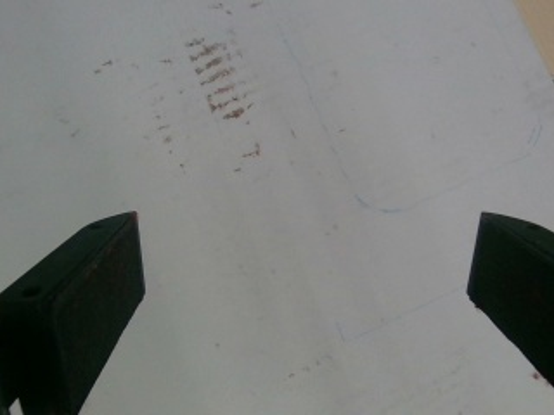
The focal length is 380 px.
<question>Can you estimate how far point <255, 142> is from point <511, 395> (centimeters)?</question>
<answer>about 27.2 centimeters</answer>
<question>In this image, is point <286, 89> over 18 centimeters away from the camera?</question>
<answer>yes</answer>
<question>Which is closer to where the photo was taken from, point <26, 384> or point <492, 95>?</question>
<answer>point <26, 384></answer>
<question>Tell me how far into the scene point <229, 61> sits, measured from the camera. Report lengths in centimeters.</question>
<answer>about 29.5 centimeters</answer>
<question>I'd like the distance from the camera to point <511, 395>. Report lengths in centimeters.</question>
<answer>about 28.4 centimeters</answer>
